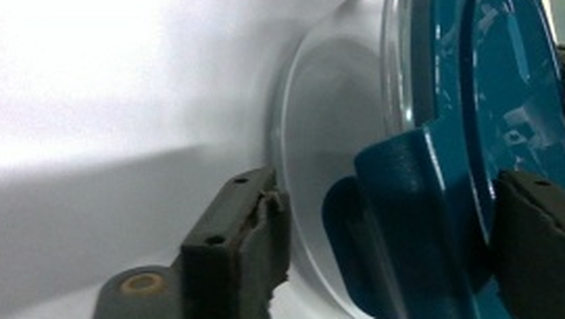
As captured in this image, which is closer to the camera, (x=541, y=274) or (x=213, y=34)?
(x=541, y=274)

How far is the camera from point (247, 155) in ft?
0.468

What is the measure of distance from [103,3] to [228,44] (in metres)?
0.037

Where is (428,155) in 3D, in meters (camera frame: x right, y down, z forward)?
(0.029, -0.001, 0.087)

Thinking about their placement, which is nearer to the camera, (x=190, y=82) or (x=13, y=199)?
(x=13, y=199)

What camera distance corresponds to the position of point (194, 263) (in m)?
0.074

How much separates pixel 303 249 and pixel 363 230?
0.152 ft

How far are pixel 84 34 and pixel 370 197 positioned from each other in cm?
7.6

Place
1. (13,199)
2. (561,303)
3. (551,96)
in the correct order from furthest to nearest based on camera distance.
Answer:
(551,96) → (13,199) → (561,303)

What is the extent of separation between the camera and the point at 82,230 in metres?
0.105

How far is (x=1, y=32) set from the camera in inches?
4.02

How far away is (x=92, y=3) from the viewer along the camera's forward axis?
0.385 ft

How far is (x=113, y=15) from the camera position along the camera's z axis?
120mm

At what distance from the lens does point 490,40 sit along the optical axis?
0.137m

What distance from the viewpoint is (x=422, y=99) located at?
0.312ft

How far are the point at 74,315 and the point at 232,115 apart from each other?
0.068m

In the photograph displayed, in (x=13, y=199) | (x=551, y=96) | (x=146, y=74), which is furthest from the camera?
(x=551, y=96)

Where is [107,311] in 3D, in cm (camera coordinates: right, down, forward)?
(-2.3, 2.1, 6.4)

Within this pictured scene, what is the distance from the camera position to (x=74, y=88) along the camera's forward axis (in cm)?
11.0

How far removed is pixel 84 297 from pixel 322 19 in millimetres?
127

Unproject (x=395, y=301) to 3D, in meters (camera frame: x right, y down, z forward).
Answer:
(0.027, 0.033, 0.102)

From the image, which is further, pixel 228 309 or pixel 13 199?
pixel 13 199
